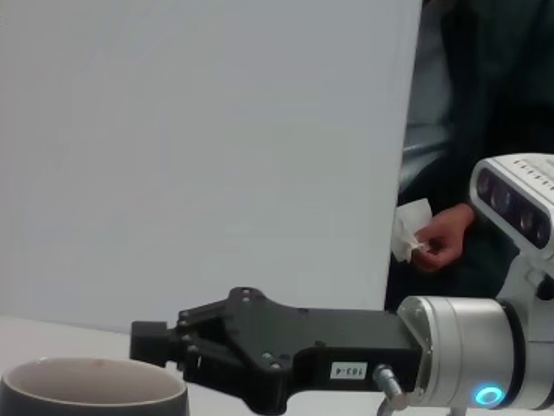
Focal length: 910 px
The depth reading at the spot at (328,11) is 30 inches.
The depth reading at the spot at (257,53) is 31 inches.
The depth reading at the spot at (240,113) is 31 inches.
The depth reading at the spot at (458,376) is 17 inches.
